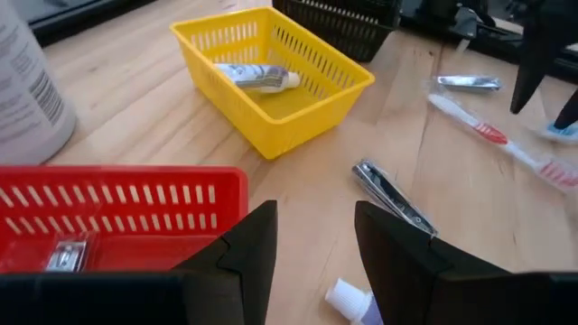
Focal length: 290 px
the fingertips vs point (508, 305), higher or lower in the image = Higher
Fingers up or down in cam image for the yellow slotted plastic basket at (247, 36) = Up
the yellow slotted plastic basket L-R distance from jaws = Left 0.056 m
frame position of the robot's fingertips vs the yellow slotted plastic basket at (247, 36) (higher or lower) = Lower
